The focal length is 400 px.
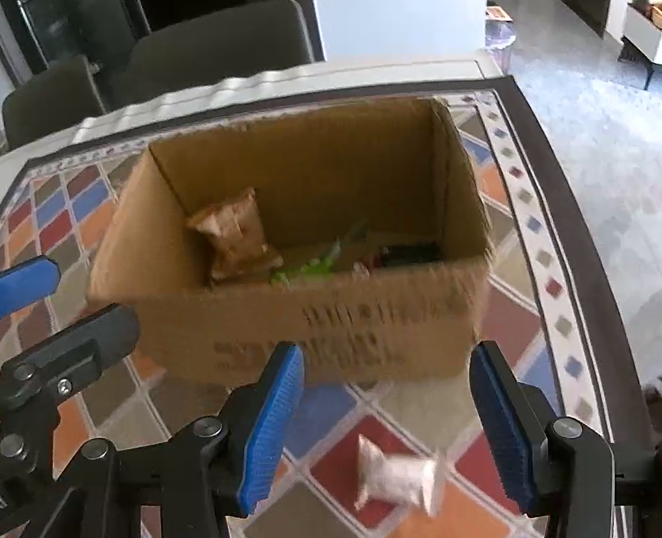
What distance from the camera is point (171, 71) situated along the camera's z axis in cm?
66.1

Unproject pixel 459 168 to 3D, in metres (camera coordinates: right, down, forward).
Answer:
(0.077, -0.061, 0.229)

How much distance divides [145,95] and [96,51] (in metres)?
1.215

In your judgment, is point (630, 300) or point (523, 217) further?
point (630, 300)

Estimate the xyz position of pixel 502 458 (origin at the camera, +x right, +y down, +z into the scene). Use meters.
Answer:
(0.037, 0.043, 0.077)

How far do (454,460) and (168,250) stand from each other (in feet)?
0.906

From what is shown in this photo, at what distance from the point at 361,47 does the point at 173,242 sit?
1258 millimetres

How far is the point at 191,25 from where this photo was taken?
621 mm

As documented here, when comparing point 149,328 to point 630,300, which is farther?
point 630,300

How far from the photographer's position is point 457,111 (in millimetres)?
477

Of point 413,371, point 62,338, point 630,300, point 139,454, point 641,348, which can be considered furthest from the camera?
point 630,300

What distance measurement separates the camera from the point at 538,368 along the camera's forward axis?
280mm

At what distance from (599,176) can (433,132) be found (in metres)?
1.426

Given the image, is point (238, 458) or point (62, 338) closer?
point (238, 458)

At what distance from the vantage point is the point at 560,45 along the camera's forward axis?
190.1 cm

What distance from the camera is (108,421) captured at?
32.6cm

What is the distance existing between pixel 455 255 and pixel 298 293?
0.143 meters

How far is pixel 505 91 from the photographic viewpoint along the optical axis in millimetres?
487

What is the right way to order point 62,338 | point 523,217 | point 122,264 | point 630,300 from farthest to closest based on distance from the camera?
point 630,300 → point 523,217 → point 122,264 → point 62,338

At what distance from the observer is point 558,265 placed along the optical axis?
1.065ft

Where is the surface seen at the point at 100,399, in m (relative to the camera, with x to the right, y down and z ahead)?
(-0.235, 0.132, 0.341)

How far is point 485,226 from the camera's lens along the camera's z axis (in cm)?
18.3

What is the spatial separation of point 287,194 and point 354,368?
153mm
